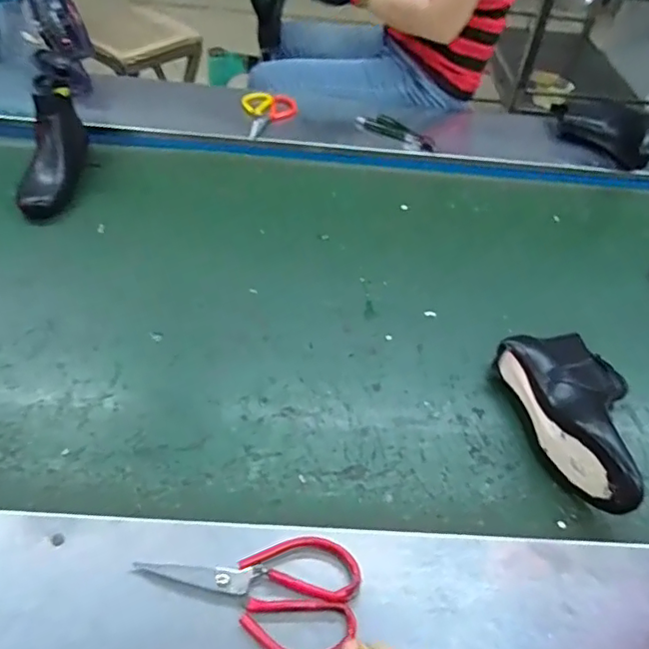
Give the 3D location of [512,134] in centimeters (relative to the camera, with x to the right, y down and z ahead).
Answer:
(43.0, -43.5, 127.8)

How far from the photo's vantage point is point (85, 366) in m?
0.704

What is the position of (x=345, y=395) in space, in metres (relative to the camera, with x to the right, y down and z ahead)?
(0.027, 0.091, 0.709)

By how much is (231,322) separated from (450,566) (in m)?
0.415

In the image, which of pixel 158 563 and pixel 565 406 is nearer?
pixel 158 563

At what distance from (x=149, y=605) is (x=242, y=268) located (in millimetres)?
489

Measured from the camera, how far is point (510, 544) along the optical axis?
0.545 m

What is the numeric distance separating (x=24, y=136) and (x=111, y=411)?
0.704 meters

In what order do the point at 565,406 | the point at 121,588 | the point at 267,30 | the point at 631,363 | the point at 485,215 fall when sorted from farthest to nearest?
the point at 267,30 > the point at 485,215 > the point at 631,363 > the point at 565,406 > the point at 121,588

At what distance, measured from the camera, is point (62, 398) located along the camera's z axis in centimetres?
66.9

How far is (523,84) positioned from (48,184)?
61.70 inches

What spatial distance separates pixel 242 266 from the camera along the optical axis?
2.799 feet

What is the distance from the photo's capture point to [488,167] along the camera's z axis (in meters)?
1.134

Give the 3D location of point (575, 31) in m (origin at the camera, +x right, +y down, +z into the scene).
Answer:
(1.093, -1.275, 2.432)

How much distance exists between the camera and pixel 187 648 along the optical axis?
475 mm

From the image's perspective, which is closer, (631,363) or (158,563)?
(158,563)

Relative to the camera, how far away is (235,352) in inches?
28.92

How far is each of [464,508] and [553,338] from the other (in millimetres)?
302

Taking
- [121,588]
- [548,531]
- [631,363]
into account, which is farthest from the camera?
[631,363]

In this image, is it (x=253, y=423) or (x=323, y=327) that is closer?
(x=253, y=423)

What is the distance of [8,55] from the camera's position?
1460mm

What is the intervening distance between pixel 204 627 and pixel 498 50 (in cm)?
196.1

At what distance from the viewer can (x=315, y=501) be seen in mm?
601
